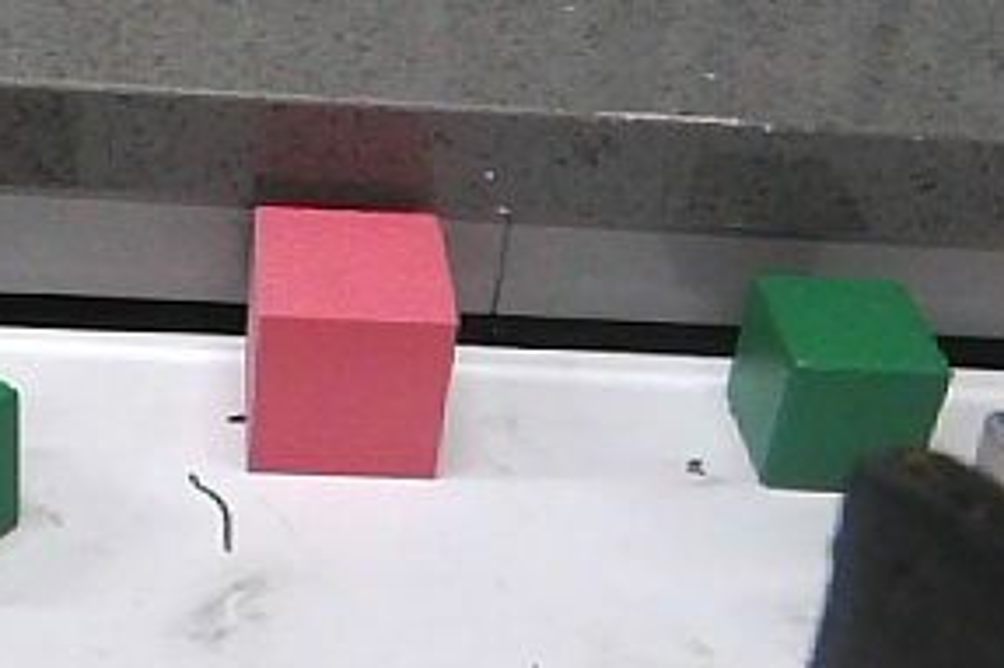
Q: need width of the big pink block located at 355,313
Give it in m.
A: about 0.059 m
